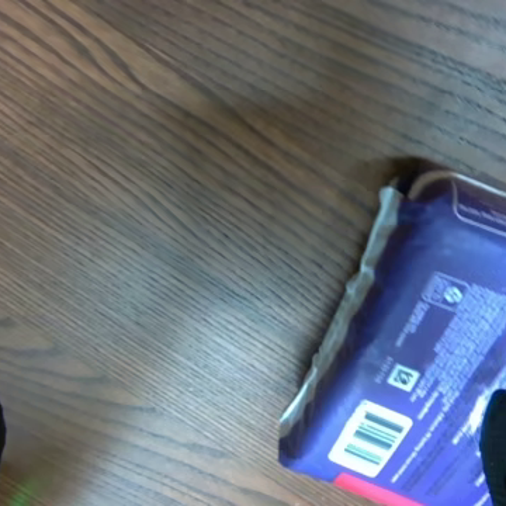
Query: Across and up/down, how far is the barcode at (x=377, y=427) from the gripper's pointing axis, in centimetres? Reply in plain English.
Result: Go 5.2 centimeters right and 5.5 centimeters down.
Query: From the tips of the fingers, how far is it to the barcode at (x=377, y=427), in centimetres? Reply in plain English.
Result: 9.0 centimeters.
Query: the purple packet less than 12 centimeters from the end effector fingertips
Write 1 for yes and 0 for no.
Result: 1
